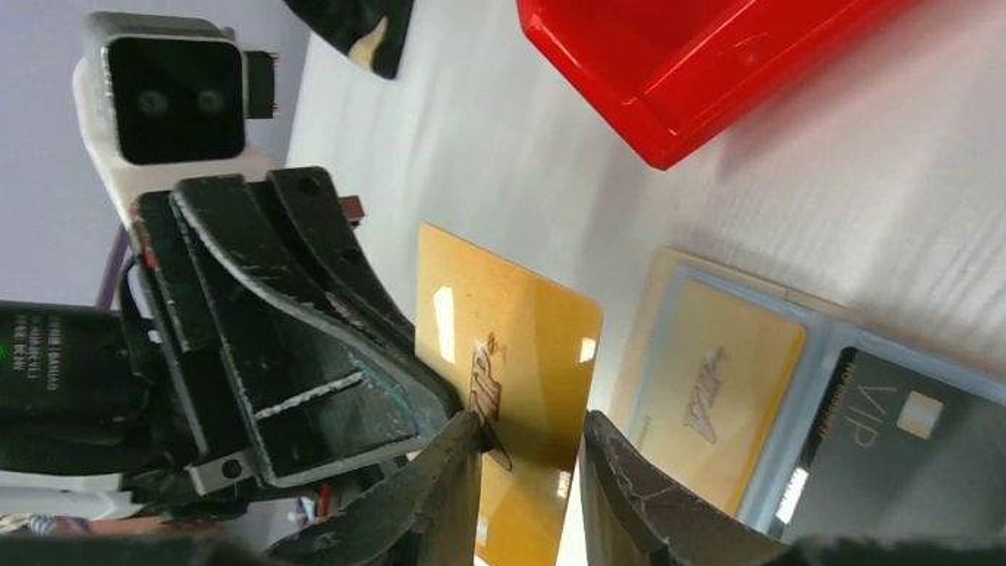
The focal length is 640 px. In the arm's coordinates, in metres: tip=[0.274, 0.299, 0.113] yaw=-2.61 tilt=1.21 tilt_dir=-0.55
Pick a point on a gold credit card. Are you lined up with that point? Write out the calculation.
Gold credit card: at (725, 343)
Where the gripper would land if lowered straight down: (762, 415)
Gap right in the image: about -0.013 m
Gap up in the image: about 0.025 m
Image right, in the arm's axes = (cos(yaw), sin(yaw)) = (cos(-2.61), sin(-2.61)) = (-0.862, -0.507)
Image up, in the arm's axes = (-sin(yaw), cos(yaw)) = (0.507, -0.862)
Move = gap right * image right + gap up * image up = -0.013 * (-0.862, -0.507) + 0.025 * (0.507, -0.862) = (0.024, -0.015) m
Goal = tip + move = (0.274, 0.299) + (0.024, -0.015) = (0.298, 0.284) m
Distance to move = sqrt(0.024^2 + (-0.015)^2) = 0.028 m
Lined up (within 0.02 m)? 0.028 >= 0.02, so no
